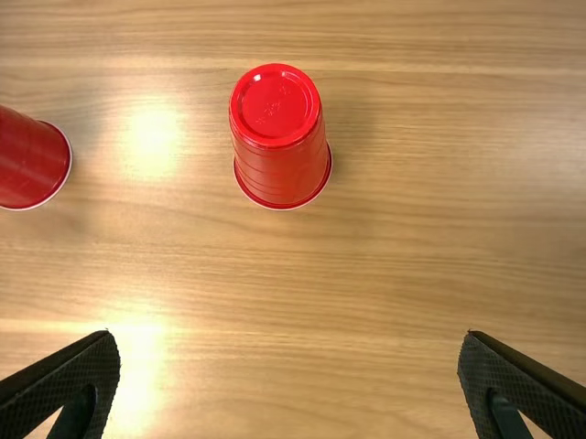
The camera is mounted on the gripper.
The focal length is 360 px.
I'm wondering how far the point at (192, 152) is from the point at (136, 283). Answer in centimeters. About 13.6 centimeters.
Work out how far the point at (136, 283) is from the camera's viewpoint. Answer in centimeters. 33.0 centimeters or so.
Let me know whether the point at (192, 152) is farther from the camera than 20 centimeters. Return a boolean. True
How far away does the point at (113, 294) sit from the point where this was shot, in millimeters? 328 millimeters, roughly.
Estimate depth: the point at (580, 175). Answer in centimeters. The point at (580, 175) sits about 33.4 centimeters away.
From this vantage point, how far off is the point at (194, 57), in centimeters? I'd say 37.2 centimeters.
